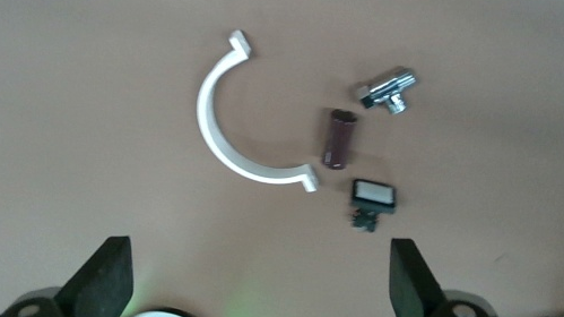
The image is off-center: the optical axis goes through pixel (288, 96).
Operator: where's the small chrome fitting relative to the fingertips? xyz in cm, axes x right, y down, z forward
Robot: (11.4, -6.7, 28.6)
